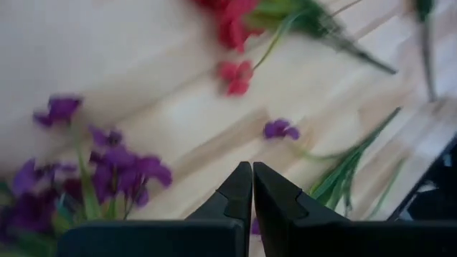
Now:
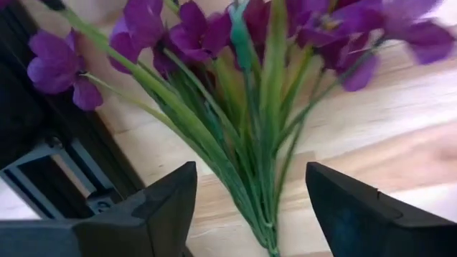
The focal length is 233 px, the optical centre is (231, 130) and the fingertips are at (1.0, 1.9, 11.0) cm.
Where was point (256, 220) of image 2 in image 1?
out of view
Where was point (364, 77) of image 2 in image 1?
[146, 197]
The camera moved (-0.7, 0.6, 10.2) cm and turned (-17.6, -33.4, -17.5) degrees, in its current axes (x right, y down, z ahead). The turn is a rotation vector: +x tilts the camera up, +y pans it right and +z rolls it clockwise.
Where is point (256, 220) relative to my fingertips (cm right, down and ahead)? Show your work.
Same point in image 1: out of view, so can't triangulate
Estimated depth ≈ 13.9 cm
Right of the camera = (x - centre x) × depth / focal length = (256 - 231) × 13.9 / 233 = 1.5 cm
Down from the camera = (y - centre y) × depth / focal length = (220 - 130) × 13.9 / 233 = 5.4 cm
From the fingertips = (right, down, depth) - fingertips = (1.5, 5.4, 13.9) - (1.0, 1.9, 11.0) = (0.5, 3.5, 2.9) cm
Between the fingers? no
